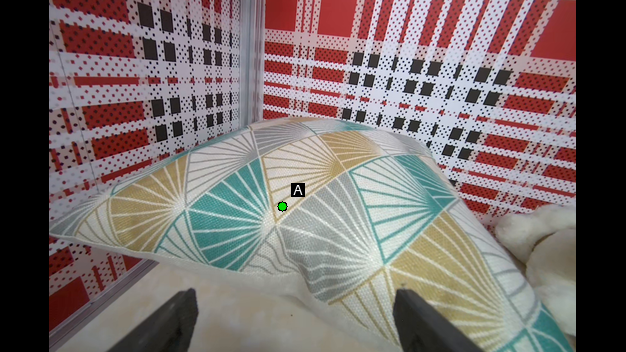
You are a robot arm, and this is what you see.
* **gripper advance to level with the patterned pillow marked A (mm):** 73
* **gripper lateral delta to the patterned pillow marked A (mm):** left by 8
